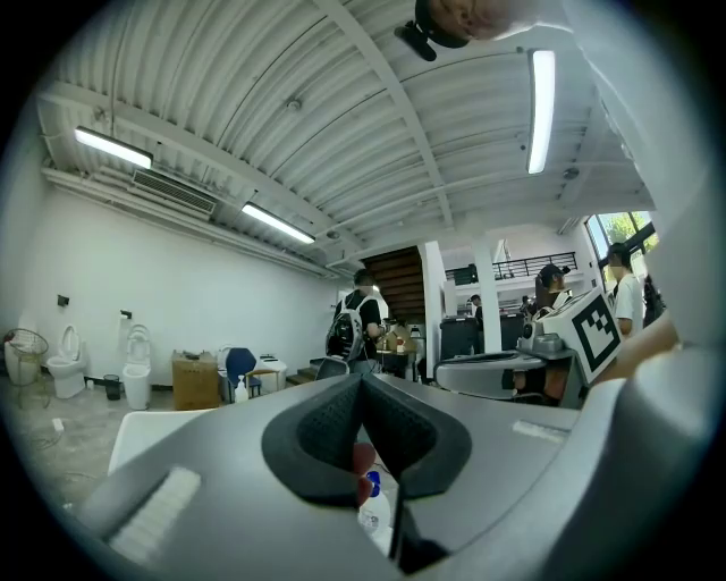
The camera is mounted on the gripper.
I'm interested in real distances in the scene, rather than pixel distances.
line length the spot at pixel (404, 253) to the spot at pixel (437, 232):
3.3 feet
the spot at pixel (236, 218) distance from viewpoint:
7.9 feet
depth to the spot at pixel (273, 302):
11.0 feet
